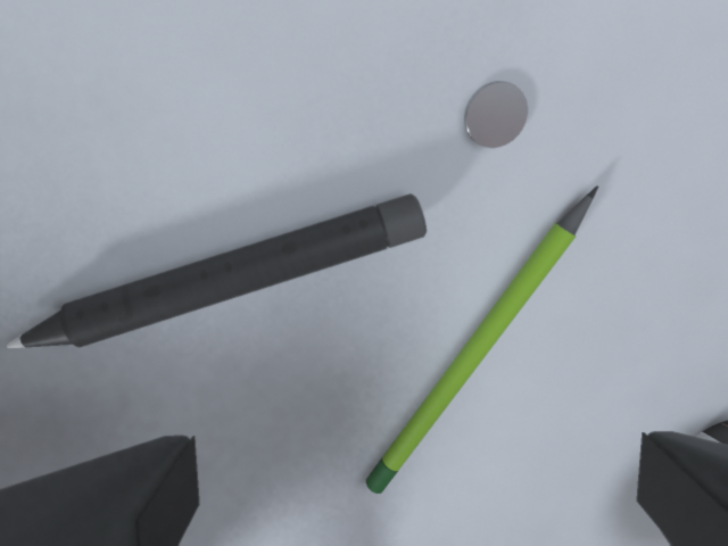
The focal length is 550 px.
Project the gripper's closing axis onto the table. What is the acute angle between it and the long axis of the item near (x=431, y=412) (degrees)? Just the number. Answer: 58
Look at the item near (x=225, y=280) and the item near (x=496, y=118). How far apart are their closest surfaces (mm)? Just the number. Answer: 23
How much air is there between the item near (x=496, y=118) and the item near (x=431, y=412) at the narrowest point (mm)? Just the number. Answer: 31
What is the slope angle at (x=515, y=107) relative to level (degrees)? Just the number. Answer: 0
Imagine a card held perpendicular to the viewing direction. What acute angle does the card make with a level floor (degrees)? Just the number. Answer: 29
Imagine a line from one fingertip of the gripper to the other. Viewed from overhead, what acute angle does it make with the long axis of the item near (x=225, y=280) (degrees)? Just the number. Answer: 14
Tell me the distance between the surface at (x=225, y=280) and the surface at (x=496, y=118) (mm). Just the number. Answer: 90
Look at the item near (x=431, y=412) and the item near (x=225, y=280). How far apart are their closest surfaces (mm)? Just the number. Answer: 39
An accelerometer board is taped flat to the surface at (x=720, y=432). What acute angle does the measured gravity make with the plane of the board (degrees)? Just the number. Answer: 35
